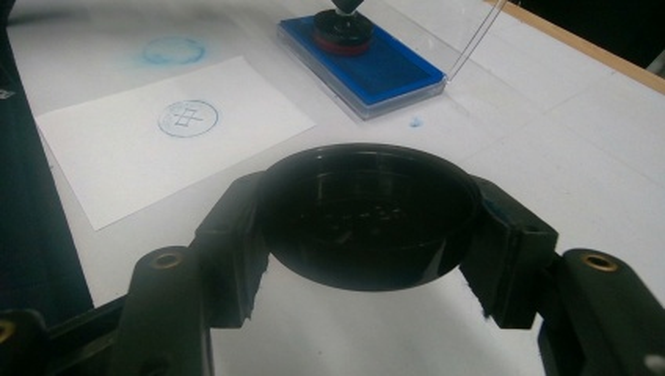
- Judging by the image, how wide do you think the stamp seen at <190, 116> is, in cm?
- 3.8 cm
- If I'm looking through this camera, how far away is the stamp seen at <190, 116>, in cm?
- 23.7 cm
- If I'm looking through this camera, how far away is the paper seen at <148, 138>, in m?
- 0.219 m
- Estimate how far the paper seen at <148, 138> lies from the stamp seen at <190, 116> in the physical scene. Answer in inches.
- 1.3 in
